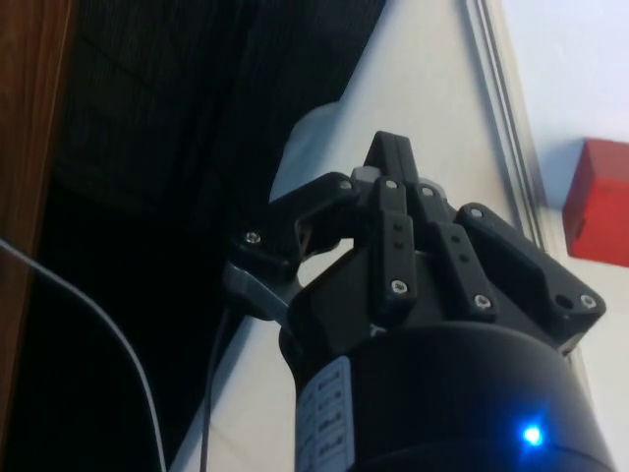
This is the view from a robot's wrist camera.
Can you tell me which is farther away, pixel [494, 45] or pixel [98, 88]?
pixel [98, 88]

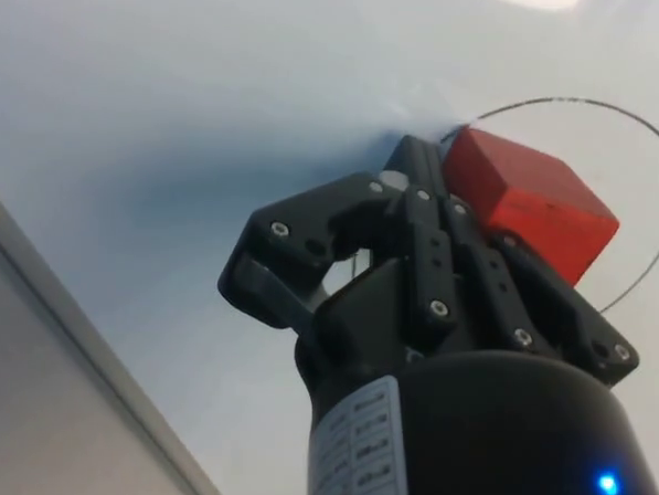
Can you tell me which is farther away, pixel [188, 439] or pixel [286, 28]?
pixel [188, 439]

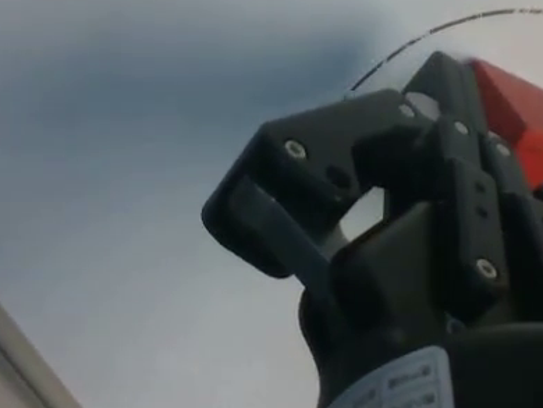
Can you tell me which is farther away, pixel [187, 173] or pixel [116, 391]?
pixel [116, 391]

